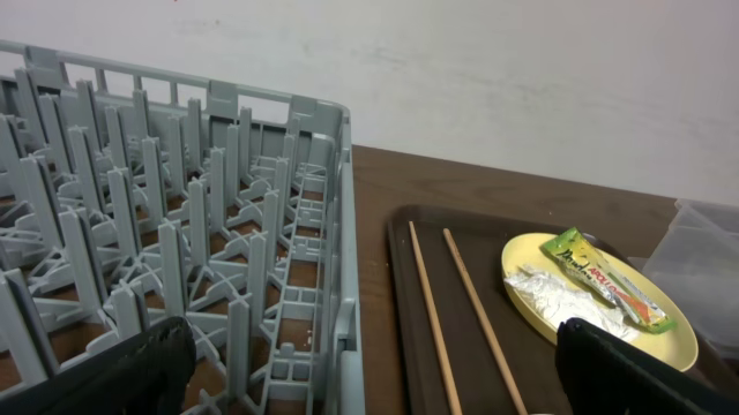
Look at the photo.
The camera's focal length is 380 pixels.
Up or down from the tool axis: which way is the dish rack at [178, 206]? Down.
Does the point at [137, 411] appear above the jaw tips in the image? No.
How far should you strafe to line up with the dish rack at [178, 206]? Left: 8 inches.
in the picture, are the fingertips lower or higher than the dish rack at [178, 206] Lower.
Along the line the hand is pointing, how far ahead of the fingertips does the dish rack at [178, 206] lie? Approximately 10 inches.
